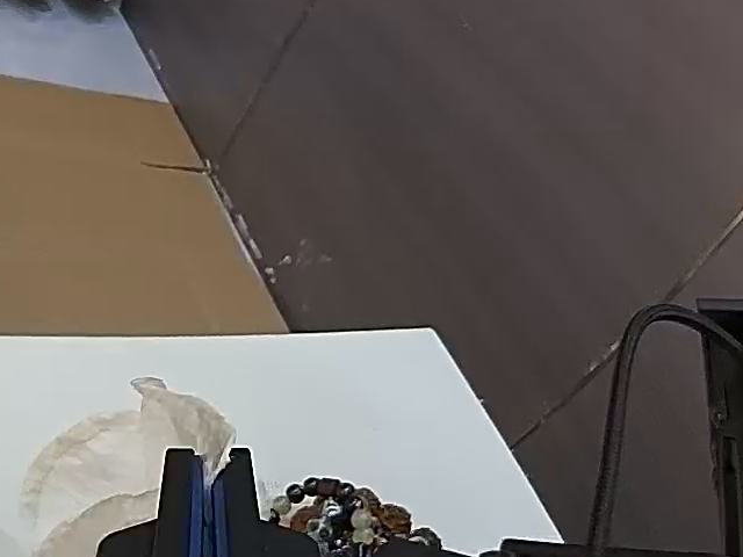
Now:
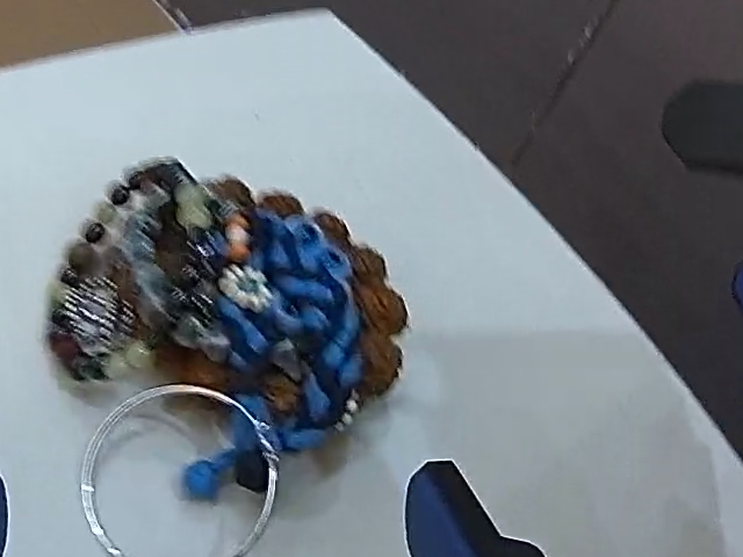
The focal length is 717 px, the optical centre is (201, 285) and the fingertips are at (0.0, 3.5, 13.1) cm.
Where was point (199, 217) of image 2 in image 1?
[365, 537]
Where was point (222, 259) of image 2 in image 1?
out of view
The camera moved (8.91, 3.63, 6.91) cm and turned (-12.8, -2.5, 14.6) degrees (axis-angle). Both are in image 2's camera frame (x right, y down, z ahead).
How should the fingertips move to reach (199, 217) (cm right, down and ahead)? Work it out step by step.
Same point in image 1: (365, 537)
Lens distortion: too large to triangulate
Depth by eye ≈ 19.6 cm
Right of the camera = (x - centre x) · depth / focal length = (199 - 201) · 19.6 / 717 = -0.1 cm
Down from the camera = (y - centre y) · depth / focal length = (217 - 285) · 19.6 / 717 = -1.9 cm
Offset = (right, down, depth) - fingertips = (-0.1, -1.9, 19.6) - (0.0, 3.5, 13.1) = (-0.1, -5.4, 6.5) cm
Between the fingers? no
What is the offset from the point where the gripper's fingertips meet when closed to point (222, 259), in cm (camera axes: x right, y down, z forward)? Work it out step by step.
Same point in image 1: out of view, so can't triangulate
Depth by eye ≈ 19.3 cm
Right of the camera = (x - centre x) · depth / focal length = (222 - 201) · 19.3 / 717 = 0.6 cm
Down from the camera = (y - centre y) · depth / focal length = (259 - 285) · 19.3 / 717 = -0.7 cm
Offset = (right, down, depth) - fingertips = (0.6, -0.7, 19.3) - (0.0, 3.5, 13.1) = (0.6, -4.2, 6.2) cm
Between the fingers? no
